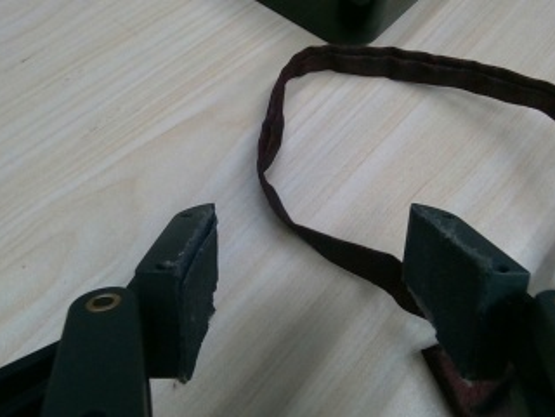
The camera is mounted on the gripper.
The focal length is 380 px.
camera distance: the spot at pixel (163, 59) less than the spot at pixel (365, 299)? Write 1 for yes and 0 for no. 0
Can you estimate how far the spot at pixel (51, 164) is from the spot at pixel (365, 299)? about 136 millimeters
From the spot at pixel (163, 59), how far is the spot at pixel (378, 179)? about 117 millimeters
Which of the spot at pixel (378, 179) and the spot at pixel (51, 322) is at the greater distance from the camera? the spot at pixel (378, 179)
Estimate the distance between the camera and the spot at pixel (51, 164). about 155 millimeters
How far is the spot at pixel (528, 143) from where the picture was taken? about 164 millimeters
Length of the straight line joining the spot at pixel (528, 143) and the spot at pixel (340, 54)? about 92 millimeters
